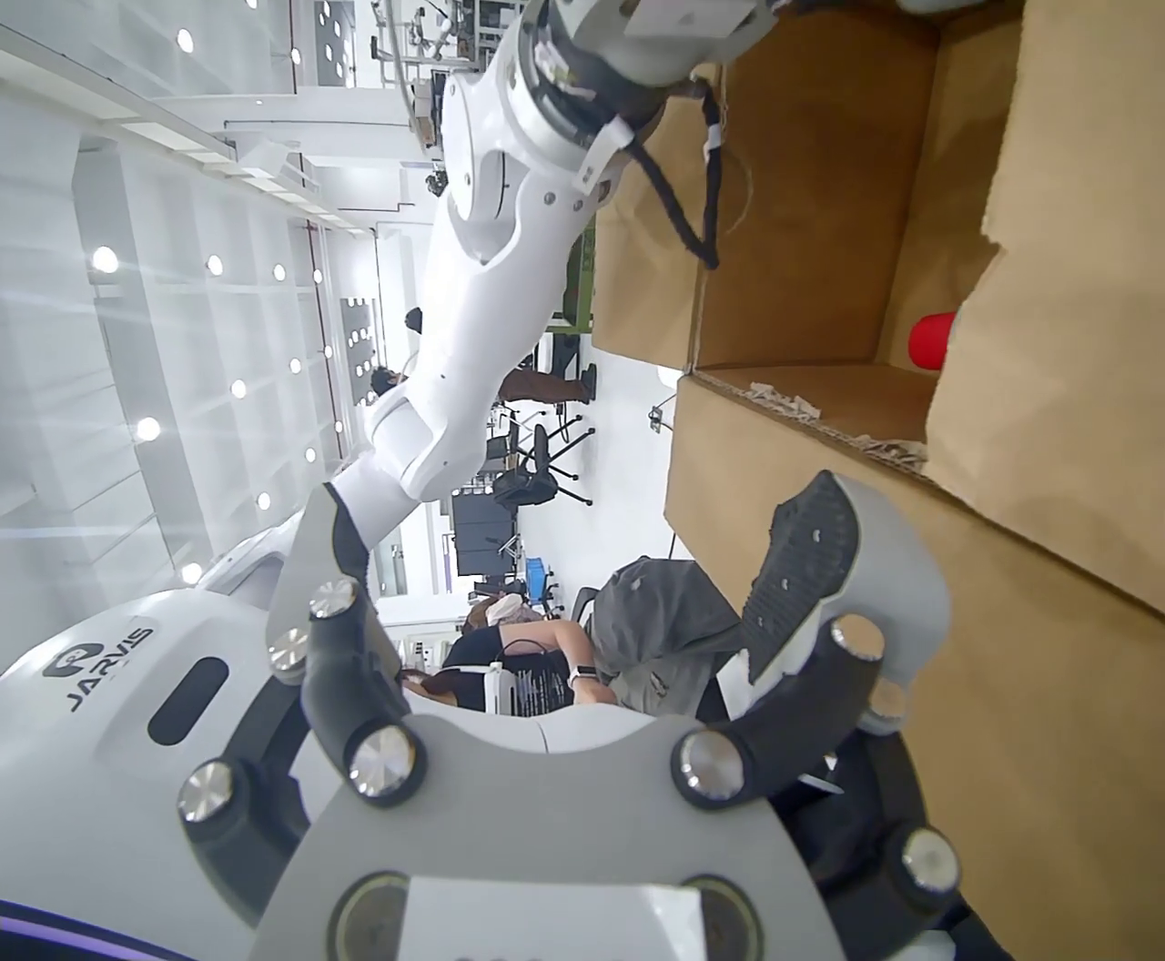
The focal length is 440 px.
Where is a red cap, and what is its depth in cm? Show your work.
Location: (931, 343)
Edge pixels: (921, 369), (934, 314)
Apparent size = √((934 − 921)² + (369 − 314)²) = 57 px
Actual size ≈ 3.1 cm
Distance = focal length × actual size / apparent size = 440 × 3.1 / 57 = 23.9 cm
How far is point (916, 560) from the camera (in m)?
0.073
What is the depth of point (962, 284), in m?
0.254
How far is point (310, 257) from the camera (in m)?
5.656
